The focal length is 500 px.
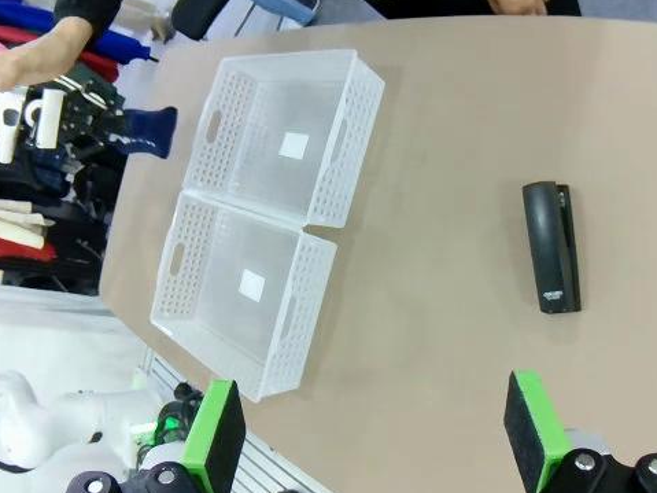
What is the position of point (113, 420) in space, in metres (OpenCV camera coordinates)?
(-0.475, 0.376, 0.976)

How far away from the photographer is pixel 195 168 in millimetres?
747

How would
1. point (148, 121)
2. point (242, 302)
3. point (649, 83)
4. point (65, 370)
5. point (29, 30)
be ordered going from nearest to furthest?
1. point (649, 83)
2. point (148, 121)
3. point (242, 302)
4. point (29, 30)
5. point (65, 370)

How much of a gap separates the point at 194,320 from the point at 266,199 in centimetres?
23.8

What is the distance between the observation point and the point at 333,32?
0.681 metres

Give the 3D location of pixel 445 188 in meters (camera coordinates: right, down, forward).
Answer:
(0.125, -0.062, 0.523)

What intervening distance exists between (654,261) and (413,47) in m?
0.380

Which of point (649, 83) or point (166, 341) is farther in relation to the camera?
point (166, 341)

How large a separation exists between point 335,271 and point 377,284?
0.068 m

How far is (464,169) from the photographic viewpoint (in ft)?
1.676

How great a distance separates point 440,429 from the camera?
1.588 feet

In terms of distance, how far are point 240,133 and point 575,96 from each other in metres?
0.512

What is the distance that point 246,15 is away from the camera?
2.576 meters

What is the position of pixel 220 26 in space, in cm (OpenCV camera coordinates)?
(-66.6, -130.8, 275.2)

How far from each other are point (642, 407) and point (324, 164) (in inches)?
16.05

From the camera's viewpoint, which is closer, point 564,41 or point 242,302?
point 564,41

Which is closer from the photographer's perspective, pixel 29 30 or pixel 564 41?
pixel 564 41

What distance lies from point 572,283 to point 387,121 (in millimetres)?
304

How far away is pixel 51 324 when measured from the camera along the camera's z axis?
192.8 centimetres

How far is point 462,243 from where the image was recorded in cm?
50.0

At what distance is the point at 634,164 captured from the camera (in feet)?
1.278

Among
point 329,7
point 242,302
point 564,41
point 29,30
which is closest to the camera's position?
point 564,41

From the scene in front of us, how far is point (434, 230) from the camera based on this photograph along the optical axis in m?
0.526
